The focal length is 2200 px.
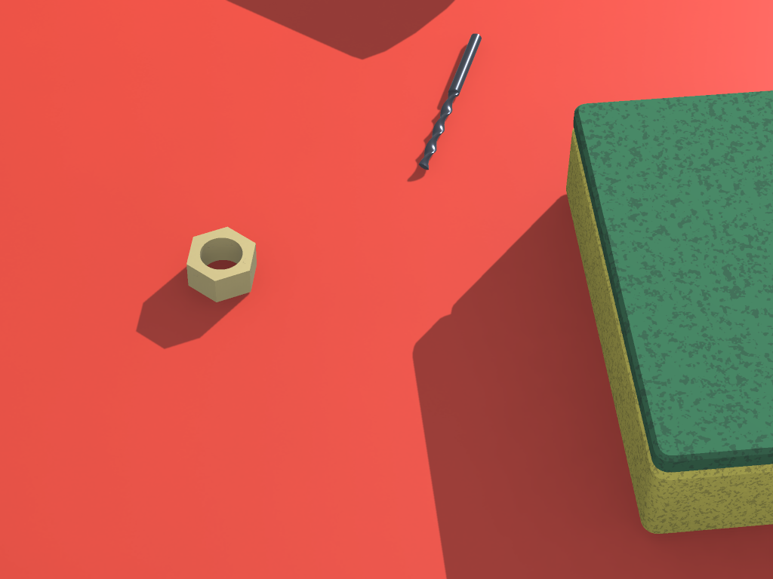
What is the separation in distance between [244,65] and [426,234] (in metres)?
0.08

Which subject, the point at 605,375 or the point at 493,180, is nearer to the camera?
the point at 605,375

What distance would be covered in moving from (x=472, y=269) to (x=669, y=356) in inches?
2.94

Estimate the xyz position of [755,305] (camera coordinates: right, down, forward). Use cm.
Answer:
(8.6, 0.4, 51.6)

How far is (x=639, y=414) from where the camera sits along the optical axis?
504mm

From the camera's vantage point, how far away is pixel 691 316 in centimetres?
51.3

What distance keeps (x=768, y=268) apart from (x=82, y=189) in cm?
18.1

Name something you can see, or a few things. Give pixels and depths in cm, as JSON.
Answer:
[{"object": "nut", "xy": [217, 250], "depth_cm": 56.1}]

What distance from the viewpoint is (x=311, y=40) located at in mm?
618

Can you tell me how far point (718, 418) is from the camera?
1.620 ft

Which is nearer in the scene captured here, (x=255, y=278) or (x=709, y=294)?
(x=709, y=294)

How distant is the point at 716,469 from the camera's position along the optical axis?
49.3 cm

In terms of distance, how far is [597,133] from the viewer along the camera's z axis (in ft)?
1.81

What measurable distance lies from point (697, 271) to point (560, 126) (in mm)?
89

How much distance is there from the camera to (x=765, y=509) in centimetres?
50.5

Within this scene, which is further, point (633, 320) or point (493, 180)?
point (493, 180)

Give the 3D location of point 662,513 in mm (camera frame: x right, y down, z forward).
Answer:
(63, 51, 502)

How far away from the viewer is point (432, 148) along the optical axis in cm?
58.8
